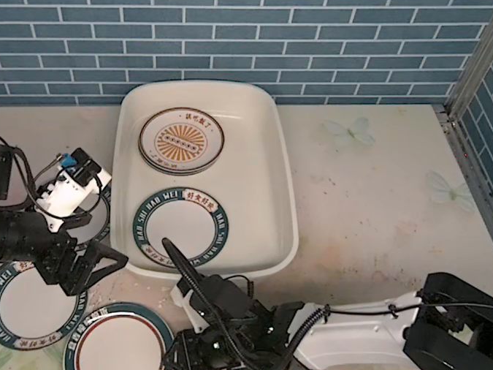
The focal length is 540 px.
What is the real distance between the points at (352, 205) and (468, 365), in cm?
61.1
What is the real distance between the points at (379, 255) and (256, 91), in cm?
41.4
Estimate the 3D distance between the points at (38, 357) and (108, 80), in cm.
60.9
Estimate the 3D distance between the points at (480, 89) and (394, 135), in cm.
21.4
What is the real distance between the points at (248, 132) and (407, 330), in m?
0.710
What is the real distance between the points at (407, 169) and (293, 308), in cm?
58.5
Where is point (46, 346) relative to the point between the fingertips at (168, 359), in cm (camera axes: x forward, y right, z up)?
1.1, -19.9, 1.6
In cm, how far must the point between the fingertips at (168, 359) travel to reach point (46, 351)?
20.1
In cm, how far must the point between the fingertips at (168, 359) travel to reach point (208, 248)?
21.0
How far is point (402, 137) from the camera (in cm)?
120.9
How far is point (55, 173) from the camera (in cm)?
59.6
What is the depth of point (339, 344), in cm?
58.3
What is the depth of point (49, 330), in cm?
89.4
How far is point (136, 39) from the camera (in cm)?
112.8
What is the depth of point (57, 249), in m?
0.601
